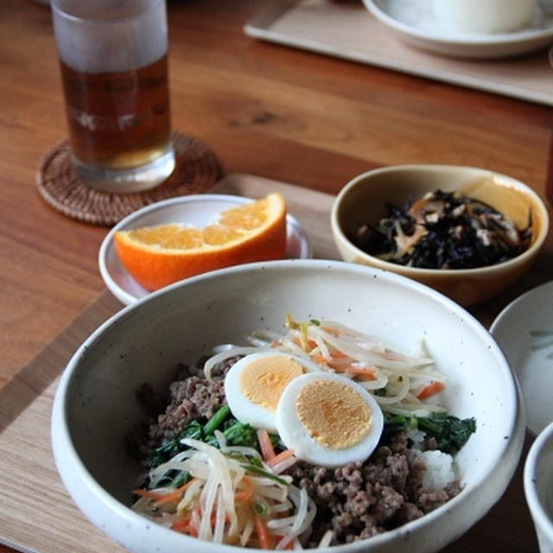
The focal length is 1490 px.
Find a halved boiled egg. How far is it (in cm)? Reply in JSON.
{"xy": [328, 419], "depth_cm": 61.5}
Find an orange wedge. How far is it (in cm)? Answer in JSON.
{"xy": [204, 244], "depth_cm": 73.8}
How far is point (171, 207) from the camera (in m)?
0.795
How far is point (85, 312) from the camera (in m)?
0.739
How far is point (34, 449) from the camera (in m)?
0.665
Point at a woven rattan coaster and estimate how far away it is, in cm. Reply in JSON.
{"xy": [121, 205], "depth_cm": 82.3}
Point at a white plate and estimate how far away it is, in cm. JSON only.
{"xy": [180, 213], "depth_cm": 79.6}
